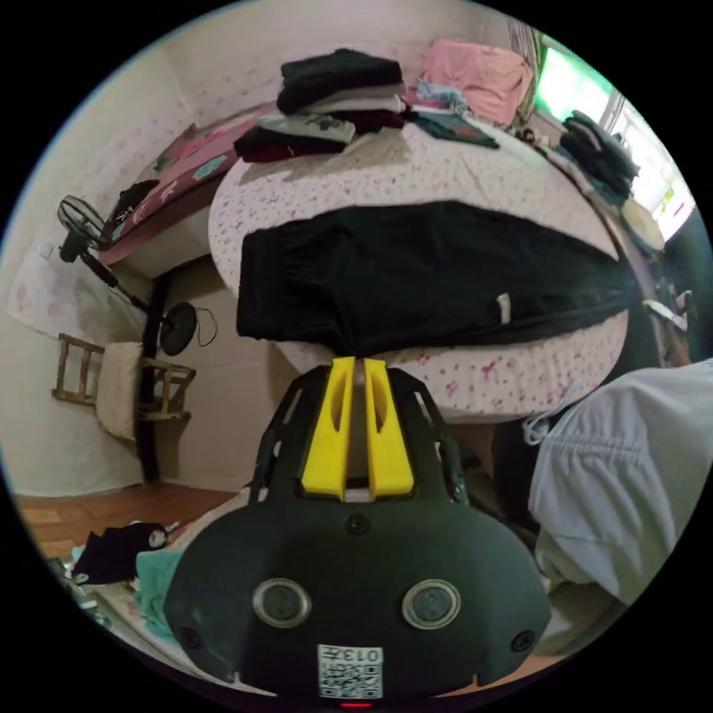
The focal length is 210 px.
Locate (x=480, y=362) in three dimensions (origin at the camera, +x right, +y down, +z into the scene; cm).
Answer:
(17.7, 0.2, 28.2)

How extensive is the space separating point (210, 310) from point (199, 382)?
0.54 meters

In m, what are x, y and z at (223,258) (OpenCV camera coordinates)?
(-0.280, -0.210, 0.344)

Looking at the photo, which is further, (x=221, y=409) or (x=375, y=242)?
(x=221, y=409)

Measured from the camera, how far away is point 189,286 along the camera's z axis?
1.36m

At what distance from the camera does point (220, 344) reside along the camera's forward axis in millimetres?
1260

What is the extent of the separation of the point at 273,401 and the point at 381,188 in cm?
116.1

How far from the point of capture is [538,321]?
0.28 meters

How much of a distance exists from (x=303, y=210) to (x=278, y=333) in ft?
0.96

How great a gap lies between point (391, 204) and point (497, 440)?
0.54 m

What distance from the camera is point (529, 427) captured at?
28.4 cm

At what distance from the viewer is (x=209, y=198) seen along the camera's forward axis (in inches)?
28.81

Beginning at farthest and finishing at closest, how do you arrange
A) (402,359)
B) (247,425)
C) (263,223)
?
(247,425), (263,223), (402,359)

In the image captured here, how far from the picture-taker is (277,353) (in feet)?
4.05

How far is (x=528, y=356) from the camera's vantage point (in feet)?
0.92

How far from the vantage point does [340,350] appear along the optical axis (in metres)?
0.28

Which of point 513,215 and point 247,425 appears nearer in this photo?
point 513,215

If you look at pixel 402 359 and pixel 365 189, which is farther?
pixel 365 189

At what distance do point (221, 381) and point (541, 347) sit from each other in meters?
1.55

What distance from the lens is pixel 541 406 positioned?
0.860ft

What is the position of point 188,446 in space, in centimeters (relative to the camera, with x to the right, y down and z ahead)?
(-124.7, 61.4, 112.8)

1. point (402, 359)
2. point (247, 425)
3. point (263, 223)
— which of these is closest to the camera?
point (402, 359)

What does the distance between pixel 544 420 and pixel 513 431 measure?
0.227 feet
